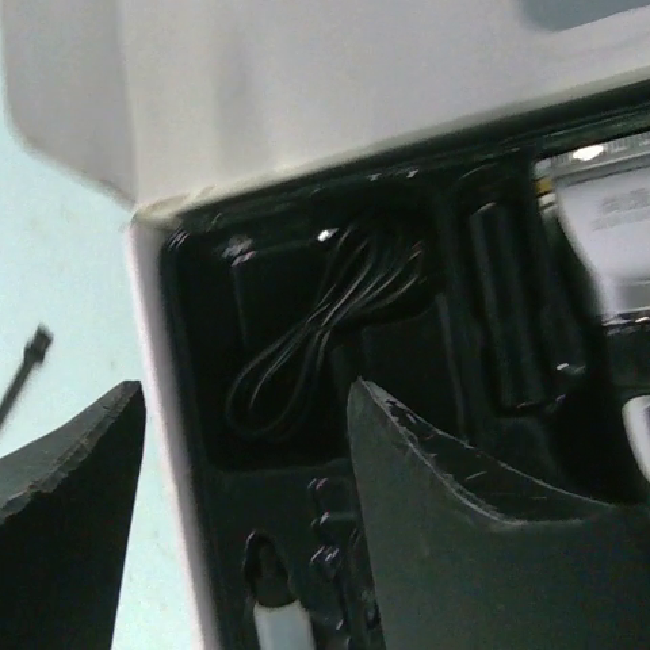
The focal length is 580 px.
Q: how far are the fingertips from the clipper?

about 0.135 meters

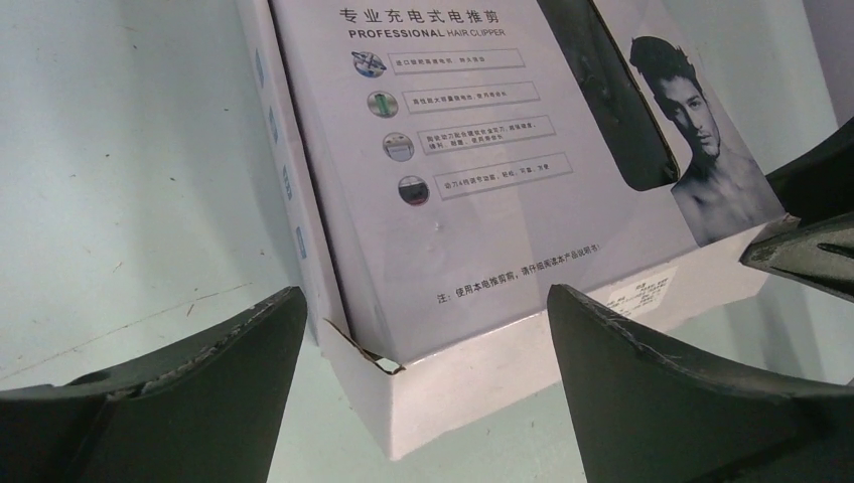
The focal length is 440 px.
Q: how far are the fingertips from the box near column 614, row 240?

about 0.098 meters

